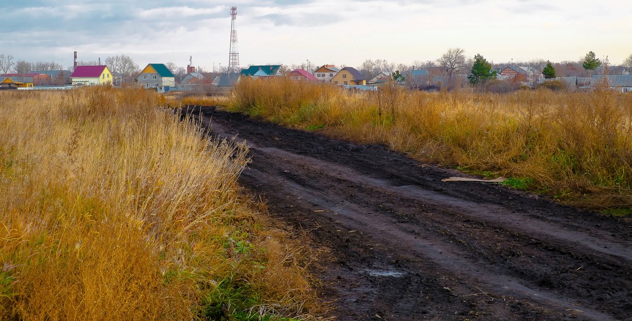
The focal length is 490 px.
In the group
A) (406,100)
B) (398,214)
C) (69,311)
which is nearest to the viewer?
(69,311)

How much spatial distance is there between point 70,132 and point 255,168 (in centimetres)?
344

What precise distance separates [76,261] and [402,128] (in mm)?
9881

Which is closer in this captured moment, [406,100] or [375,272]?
[375,272]

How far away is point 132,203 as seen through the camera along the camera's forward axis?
4402mm

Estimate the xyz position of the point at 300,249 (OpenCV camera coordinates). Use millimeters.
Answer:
(-165, 946, 5188)

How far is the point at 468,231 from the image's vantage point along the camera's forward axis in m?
5.72

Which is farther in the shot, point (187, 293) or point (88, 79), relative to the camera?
point (88, 79)

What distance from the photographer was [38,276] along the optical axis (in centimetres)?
303

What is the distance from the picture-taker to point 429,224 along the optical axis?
19.6 ft

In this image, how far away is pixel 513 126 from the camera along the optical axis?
1013cm

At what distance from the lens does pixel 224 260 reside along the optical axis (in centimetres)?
454

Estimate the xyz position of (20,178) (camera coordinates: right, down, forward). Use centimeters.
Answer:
(-272, 17, 450)

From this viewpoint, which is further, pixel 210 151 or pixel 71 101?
pixel 71 101

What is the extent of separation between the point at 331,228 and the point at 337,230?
0.30ft

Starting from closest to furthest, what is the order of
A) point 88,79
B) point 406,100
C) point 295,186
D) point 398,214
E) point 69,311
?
point 69,311
point 398,214
point 295,186
point 406,100
point 88,79

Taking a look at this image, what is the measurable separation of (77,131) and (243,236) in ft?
7.49

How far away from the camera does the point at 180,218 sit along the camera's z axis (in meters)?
4.95

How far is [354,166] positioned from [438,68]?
176 feet

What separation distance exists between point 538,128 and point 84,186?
27.4 ft

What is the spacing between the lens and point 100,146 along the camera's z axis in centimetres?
624

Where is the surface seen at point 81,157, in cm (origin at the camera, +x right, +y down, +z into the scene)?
(-238, -3, 498)

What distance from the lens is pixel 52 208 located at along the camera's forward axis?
3879 millimetres
